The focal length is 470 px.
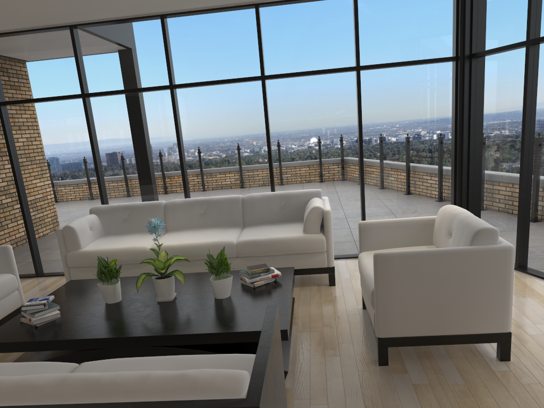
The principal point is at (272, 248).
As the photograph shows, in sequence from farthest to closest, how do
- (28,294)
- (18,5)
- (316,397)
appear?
(28,294) → (18,5) → (316,397)

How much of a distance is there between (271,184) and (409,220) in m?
1.93

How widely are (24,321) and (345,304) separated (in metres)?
2.49

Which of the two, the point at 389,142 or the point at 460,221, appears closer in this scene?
the point at 460,221

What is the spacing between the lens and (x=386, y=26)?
4.73 metres

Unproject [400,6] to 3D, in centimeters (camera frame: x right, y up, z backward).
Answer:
(128, 242, -467)

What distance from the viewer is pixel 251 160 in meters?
5.19

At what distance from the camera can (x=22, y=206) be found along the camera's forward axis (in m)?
5.49

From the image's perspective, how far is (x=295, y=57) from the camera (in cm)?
488

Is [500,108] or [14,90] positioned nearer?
[500,108]

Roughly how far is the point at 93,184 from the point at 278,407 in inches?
170

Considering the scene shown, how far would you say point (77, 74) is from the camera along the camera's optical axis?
5.04 metres

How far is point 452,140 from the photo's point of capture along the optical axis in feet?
16.3

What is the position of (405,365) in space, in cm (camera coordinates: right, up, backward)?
(85, -74, -299)

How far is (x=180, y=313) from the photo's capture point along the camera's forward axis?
322 centimetres

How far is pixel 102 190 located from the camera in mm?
5367

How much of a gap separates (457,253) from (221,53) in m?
3.41

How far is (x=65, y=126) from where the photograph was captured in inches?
207

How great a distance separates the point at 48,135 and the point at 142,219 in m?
1.50

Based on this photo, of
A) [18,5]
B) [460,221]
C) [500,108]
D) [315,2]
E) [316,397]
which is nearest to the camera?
[316,397]

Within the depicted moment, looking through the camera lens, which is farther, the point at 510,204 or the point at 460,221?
the point at 510,204

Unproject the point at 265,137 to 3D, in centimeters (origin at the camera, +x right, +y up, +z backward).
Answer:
(-7, 121, -512)

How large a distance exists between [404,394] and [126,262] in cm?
298
